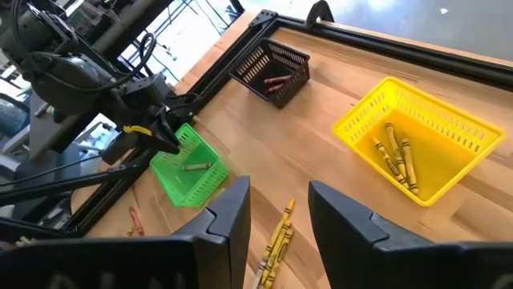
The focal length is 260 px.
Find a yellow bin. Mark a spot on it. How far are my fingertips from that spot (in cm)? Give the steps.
Where the fingertips would meet: pixel (286, 189), depth ≈ 10.9 cm
Yellow bin: pixel (437, 129), depth ≈ 33.7 cm
Ahead = object depth - fingertip depth = 33.7 - 10.9 = 22.8 cm
Right of the fingertips ≈ 22.0 cm
Down from the fingertips ≈ -3.8 cm
Straight-line distance = √(ahead² + right² + down²) = √(22.8² + 22.0² + (-3.8)²) = 31.9 cm
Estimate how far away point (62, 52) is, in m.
0.333
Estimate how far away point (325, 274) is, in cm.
33.1
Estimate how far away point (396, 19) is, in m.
1.601
